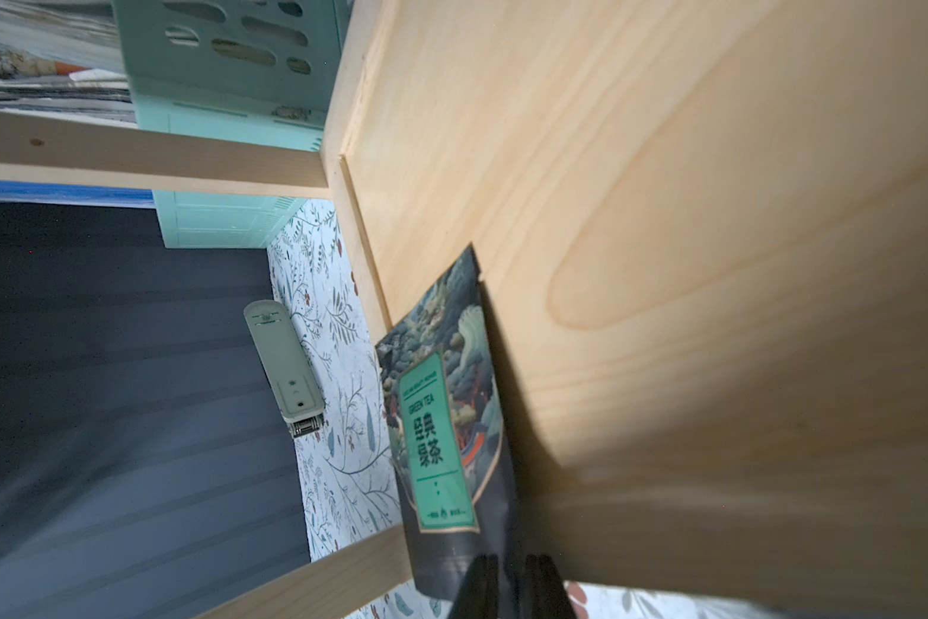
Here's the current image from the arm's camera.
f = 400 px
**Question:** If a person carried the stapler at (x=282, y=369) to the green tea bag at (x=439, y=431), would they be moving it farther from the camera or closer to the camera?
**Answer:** closer

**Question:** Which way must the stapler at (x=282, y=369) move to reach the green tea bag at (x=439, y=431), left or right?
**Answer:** right

